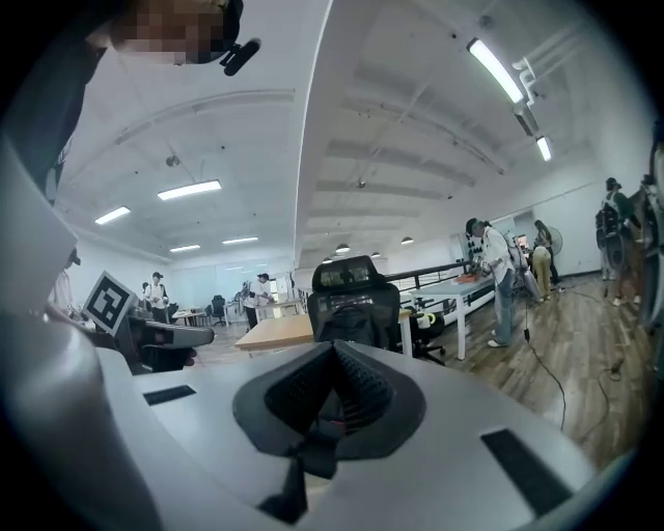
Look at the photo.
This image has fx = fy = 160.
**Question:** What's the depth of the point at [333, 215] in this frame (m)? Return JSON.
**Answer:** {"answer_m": 5.37}

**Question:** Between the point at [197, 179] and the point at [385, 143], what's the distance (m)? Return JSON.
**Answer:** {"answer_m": 4.17}

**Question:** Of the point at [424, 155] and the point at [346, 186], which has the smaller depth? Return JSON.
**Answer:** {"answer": "point at [424, 155]"}

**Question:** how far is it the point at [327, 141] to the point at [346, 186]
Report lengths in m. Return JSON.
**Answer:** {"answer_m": 3.28}

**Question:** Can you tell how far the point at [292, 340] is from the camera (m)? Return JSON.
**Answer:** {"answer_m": 0.87}

